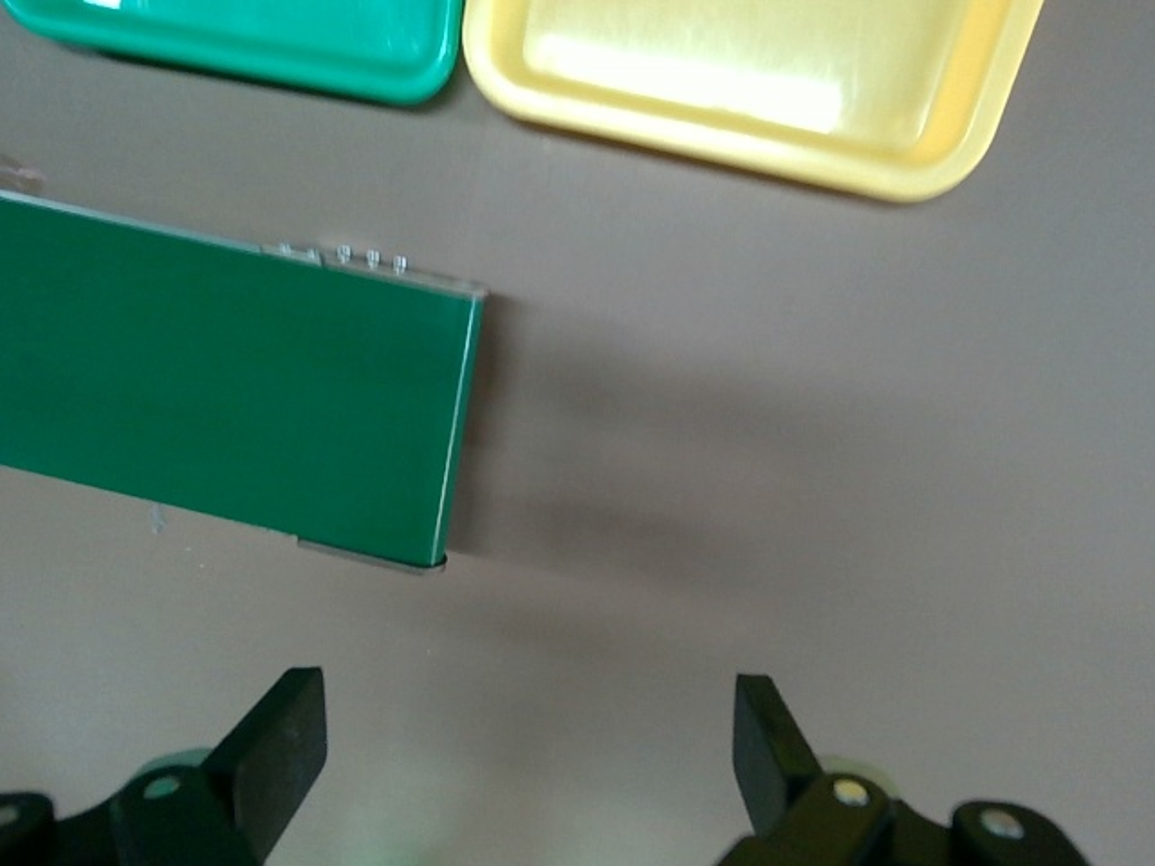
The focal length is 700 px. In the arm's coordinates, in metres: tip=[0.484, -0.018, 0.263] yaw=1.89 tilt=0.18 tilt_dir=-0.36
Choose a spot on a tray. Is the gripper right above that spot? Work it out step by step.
Tray: pixel (876, 98)
Where the gripper would land: (608, 424)
Offset right in the image: about 0.140 m
Offset up in the image: about 0.176 m
Image right, in the arm's axes = (cos(yaw), sin(yaw)) = (cos(1.89), sin(1.89)) = (-0.314, 0.949)
Image up, in the arm's axes = (-sin(yaw), cos(yaw)) = (-0.949, -0.314)
Move = offset right * image right + offset up * image up = 0.140 * (-0.314, 0.949) + 0.176 * (-0.949, -0.314) = (-0.211, 0.078) m
Target = tip + move = (0.484, -0.018) + (-0.211, 0.078) = (0.273, 0.060) m
Length of the move = sqrt((-0.211)^2 + 0.078^2) = 0.225 m
Lined up (within 0.02 m)? 0.225 >= 0.02, so no
